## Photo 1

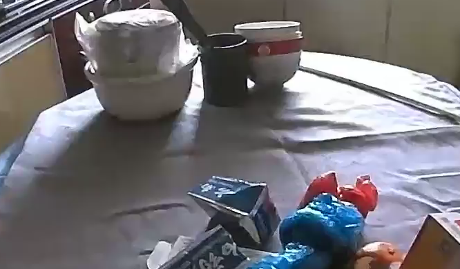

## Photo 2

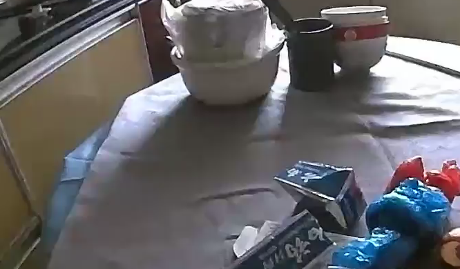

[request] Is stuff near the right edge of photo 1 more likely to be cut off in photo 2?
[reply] yes
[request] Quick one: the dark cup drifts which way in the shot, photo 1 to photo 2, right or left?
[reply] right
